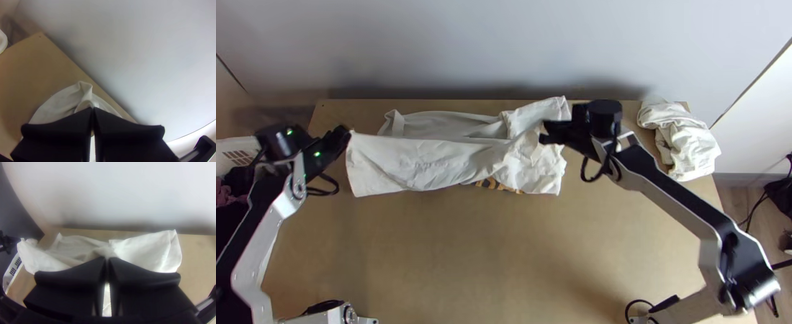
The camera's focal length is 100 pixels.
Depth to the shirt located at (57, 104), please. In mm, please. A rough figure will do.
255

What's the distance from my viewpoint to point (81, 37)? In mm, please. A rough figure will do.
442

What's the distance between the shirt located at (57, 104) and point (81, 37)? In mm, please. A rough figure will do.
331

